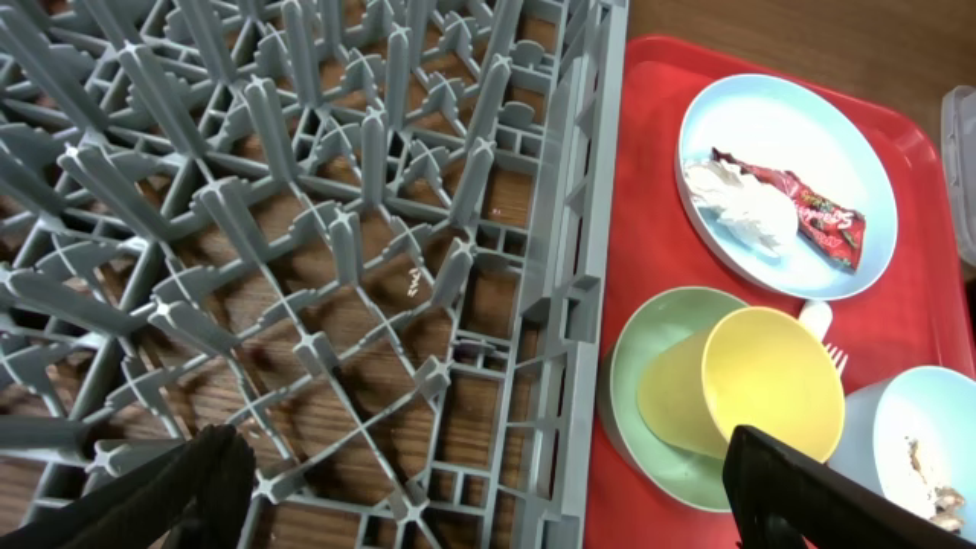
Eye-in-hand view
> The cup is fixed in place; which horizontal direction should the grey rack at x=93, y=69 be shifted to reach it?
right
> In the photo, does the plate at x=757, y=116 lie right or left of the grey rack at x=93, y=69?
right
> In the photo, is the green bowl at x=687, y=310 right or left of the grey rack at x=93, y=69?
right
> with the plate at x=757, y=116 as reference, is the green bowl at x=687, y=310 up or down in the image
down
> Should the gripper go down or up in the frame to widen its gap from the grey rack at x=93, y=69?
down
> Compared with the plate at x=757, y=116, is the cup down or up in the picture?
down
